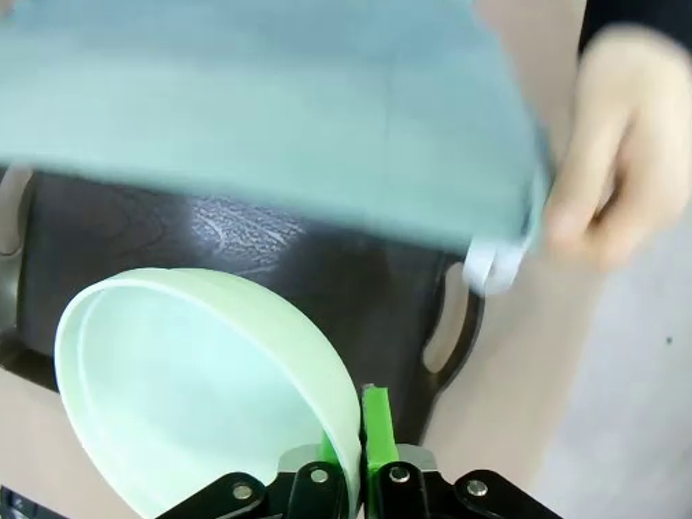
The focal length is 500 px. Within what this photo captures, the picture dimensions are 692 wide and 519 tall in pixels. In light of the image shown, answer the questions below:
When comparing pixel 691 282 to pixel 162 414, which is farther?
pixel 691 282

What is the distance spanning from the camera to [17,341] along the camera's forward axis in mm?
388

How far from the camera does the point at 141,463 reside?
16.5 cm

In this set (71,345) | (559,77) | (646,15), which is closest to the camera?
(71,345)

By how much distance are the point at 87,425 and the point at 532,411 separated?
34.8cm

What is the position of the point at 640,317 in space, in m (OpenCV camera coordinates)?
(0.871, 0.162, 1.287)

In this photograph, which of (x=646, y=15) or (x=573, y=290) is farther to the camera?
(x=573, y=290)

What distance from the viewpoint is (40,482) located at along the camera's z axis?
0.405 meters

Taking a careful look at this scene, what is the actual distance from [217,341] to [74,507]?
0.410 metres

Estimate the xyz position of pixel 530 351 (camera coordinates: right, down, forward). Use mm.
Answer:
(151, 74, 382)

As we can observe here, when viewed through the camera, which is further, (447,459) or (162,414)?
(447,459)

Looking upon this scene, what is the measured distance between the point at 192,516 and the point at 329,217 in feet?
0.977

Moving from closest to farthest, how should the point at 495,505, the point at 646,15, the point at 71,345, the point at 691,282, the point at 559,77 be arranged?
the point at 495,505, the point at 71,345, the point at 646,15, the point at 559,77, the point at 691,282

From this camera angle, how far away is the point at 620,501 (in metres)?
1.329

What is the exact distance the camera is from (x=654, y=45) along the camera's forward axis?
0.549 ft

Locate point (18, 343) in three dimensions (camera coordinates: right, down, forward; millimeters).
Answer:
(-304, 74, 388)

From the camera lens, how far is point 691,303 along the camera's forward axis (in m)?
1.282

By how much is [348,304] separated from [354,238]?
0.050 meters

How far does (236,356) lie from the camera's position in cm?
15.2

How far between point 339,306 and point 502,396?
0.155 meters

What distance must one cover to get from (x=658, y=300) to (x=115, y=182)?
145.5cm

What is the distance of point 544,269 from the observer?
376mm

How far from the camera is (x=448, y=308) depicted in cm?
37.4
